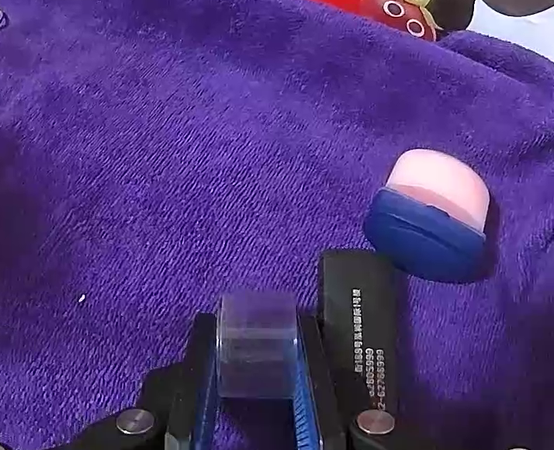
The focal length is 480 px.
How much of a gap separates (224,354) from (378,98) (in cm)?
10.3

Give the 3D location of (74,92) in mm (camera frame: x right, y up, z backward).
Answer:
(-80, 52, -172)

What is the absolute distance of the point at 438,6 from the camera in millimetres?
155

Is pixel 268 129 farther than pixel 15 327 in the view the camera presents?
Yes

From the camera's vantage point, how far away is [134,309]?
131 millimetres

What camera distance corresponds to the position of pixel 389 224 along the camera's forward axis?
0.137 metres

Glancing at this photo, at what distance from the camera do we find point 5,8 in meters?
0.194

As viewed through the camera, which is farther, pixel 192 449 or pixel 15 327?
pixel 15 327

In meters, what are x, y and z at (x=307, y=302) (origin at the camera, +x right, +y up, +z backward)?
(0.009, -0.022, -0.135)

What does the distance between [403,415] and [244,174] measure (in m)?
0.090

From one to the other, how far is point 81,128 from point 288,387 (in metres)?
0.119

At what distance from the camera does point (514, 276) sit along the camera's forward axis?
137 millimetres

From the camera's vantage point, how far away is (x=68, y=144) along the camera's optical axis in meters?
0.159

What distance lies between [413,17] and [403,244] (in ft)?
0.292

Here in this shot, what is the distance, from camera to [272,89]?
0.564ft

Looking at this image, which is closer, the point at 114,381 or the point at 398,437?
the point at 398,437

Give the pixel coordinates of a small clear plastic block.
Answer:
(256, 353)

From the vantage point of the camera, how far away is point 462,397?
12.2cm
